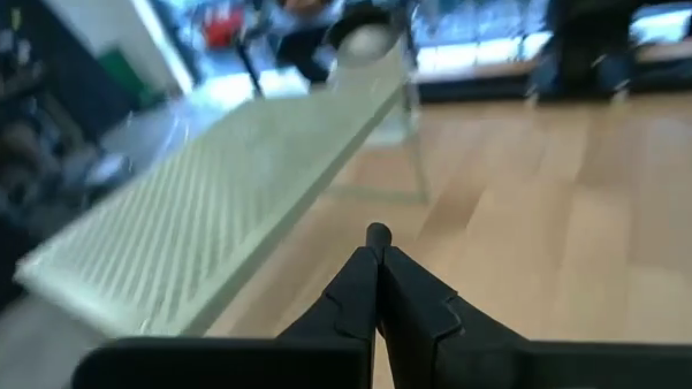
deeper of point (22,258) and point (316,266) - Point (22,258).
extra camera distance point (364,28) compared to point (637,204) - 167 millimetres.
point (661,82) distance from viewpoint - 482 millimetres.
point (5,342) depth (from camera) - 1833 millimetres.
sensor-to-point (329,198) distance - 526 millimetres.
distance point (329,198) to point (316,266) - 127 millimetres.
